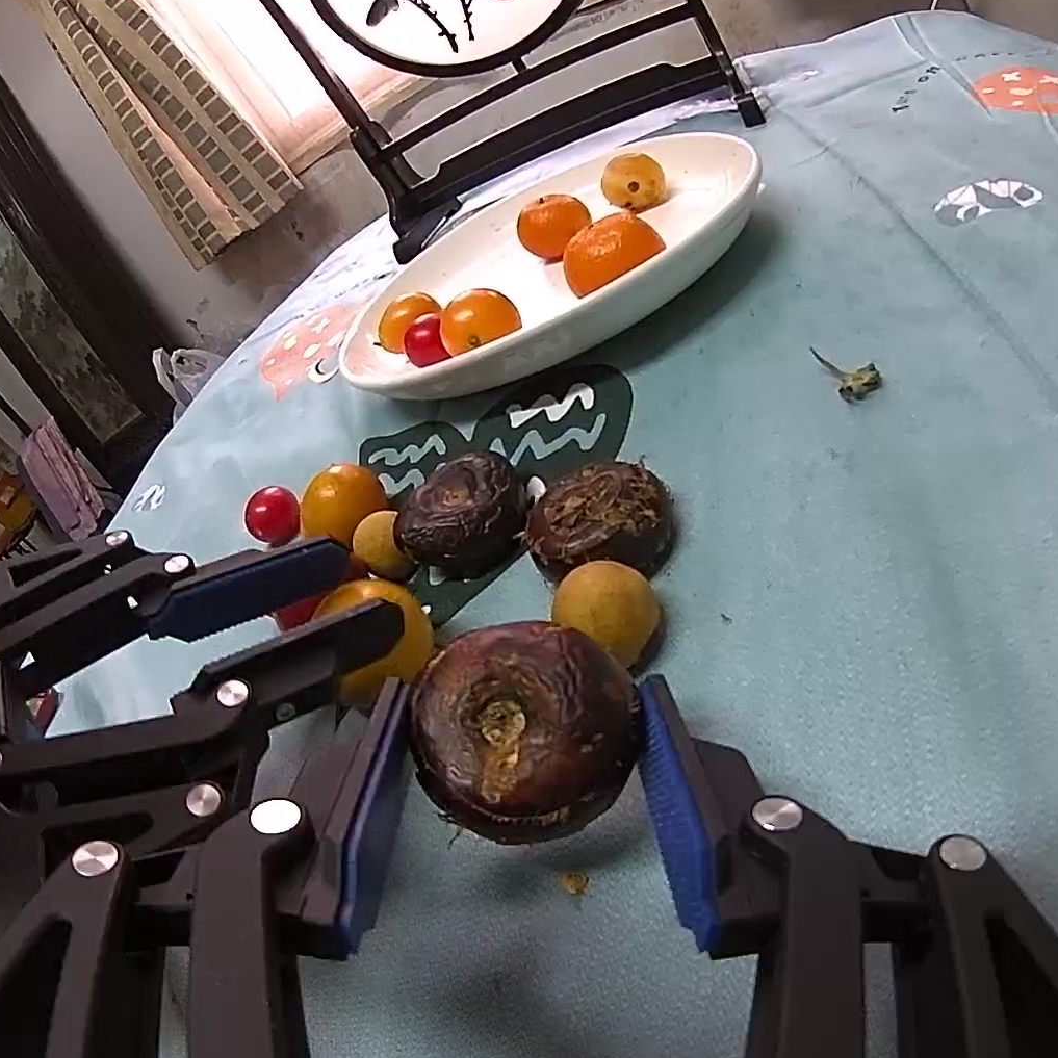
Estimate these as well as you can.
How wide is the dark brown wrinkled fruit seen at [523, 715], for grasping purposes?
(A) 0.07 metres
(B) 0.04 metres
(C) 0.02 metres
(B)
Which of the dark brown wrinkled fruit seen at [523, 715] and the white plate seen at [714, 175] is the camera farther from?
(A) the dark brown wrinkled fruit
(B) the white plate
(B)
